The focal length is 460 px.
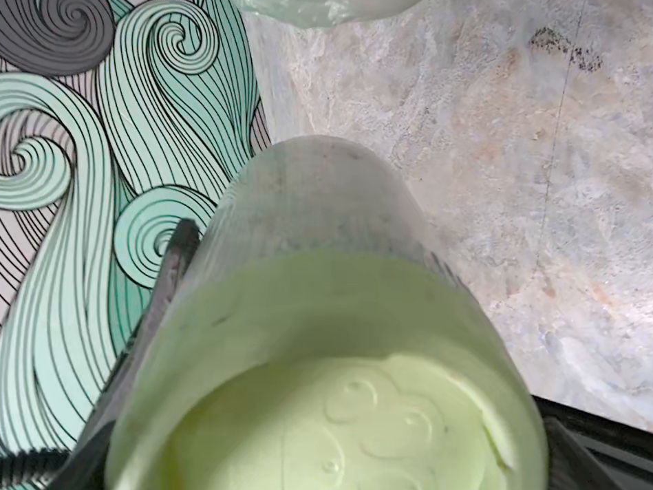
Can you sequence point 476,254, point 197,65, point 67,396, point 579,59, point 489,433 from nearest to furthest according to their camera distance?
1. point 489,433
2. point 579,59
3. point 476,254
4. point 67,396
5. point 197,65

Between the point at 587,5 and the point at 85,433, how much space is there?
0.366m

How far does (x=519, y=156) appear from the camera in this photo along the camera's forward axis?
37.8cm

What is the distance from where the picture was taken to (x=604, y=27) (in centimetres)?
30.1

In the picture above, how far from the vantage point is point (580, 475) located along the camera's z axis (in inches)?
3.30

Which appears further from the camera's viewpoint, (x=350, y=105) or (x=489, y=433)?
(x=350, y=105)

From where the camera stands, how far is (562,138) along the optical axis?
34.6 centimetres

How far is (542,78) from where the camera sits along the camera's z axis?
1.129 feet

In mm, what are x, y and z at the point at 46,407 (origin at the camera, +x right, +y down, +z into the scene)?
(-373, 196, 648)

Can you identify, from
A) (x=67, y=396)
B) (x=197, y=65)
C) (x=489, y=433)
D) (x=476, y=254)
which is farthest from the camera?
(x=197, y=65)

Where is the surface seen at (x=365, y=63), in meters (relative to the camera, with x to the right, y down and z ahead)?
(0.043, -0.189, 0.492)

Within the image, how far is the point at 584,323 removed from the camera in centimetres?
37.5

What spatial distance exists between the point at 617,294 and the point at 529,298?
7.2 cm

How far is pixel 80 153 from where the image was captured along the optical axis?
0.641 metres

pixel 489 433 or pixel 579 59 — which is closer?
pixel 489 433

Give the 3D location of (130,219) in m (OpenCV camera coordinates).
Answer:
(-0.288, -0.039, 0.683)

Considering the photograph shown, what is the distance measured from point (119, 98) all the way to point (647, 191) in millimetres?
652

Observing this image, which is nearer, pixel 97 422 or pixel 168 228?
pixel 97 422

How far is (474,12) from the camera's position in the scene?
372 mm

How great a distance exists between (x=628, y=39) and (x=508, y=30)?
88 mm

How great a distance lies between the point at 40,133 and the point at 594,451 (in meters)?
0.706

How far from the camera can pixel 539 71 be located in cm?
34.4

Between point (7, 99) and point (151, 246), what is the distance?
26.2 cm
